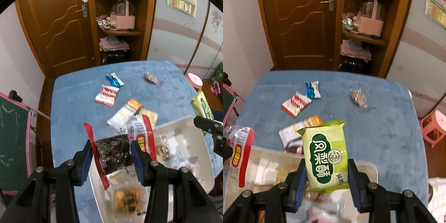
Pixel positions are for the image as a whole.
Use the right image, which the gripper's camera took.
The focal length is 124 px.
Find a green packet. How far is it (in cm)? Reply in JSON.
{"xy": [327, 154], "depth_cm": 10.9}
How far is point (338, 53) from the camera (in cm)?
127.9
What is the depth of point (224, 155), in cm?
11.5
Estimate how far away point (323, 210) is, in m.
0.23
